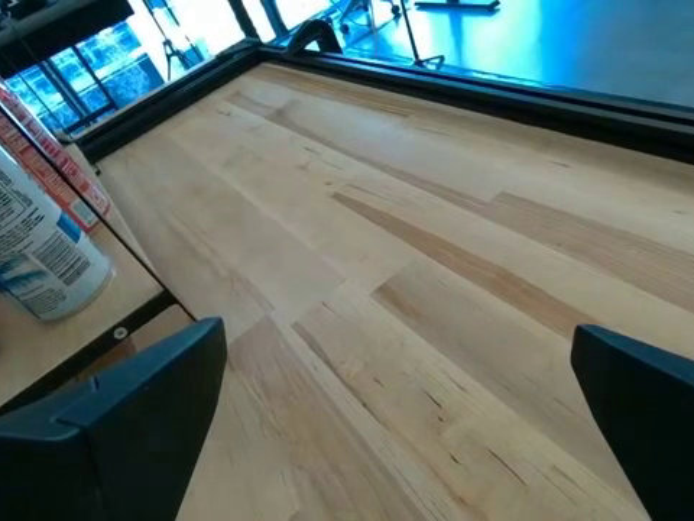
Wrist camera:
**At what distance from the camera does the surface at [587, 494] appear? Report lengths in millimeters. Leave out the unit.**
171

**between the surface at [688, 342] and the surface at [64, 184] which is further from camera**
surface at [64, 184]

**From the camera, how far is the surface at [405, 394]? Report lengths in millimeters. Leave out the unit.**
228

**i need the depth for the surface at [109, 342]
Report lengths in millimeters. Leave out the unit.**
279

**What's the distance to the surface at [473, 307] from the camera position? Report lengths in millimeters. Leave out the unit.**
251

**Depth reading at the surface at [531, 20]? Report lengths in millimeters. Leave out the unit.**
2563

